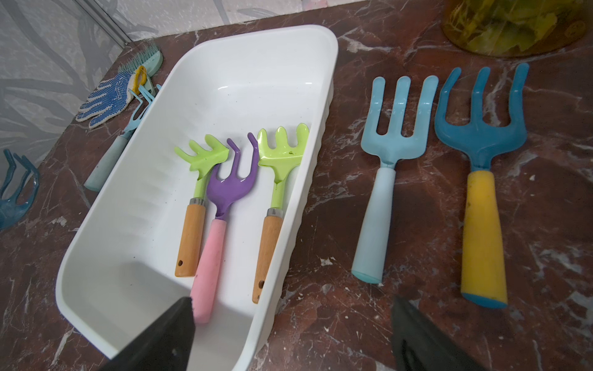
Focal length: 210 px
Input: Gripper needs to face the white storage box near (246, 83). What's the shift across and up/down?
Output: Approximately 0.075 m to the left and 0.077 m up.
Input: How far is the yellow handle near (482, 260) from where the fingertips are?
Output: Approximately 0.159 m.
Input: The white storage box is how far from the camera?
Output: About 0.342 m from the camera.
